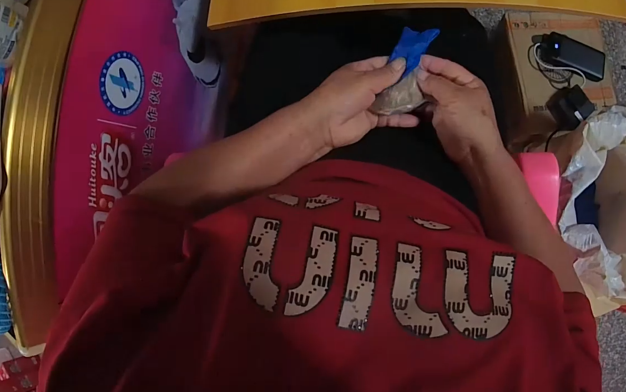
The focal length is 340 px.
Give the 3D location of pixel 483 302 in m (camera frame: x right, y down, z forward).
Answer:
(0.097, 0.064, 0.174)

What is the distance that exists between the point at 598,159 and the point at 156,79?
69.3 centimetres

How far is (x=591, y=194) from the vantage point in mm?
703

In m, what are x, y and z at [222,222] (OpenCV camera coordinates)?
(-0.056, 0.017, 0.206)

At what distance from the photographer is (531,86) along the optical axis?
59.9cm

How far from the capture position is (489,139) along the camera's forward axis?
27.1 cm

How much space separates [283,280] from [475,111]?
219 millimetres

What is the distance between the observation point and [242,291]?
168mm

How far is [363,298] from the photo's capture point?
17.8 cm

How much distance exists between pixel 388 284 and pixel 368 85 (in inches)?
7.36

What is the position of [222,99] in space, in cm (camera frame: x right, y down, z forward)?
(-18.9, -19.5, 67.1)

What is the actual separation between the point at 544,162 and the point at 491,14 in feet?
2.220

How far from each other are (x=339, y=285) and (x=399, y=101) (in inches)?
7.88

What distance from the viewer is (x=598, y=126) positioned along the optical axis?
14.71 inches

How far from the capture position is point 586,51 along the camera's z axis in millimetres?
539

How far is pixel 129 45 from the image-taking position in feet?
1.350

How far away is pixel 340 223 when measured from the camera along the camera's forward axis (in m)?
0.202

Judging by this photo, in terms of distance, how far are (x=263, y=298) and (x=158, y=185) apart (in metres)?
0.170
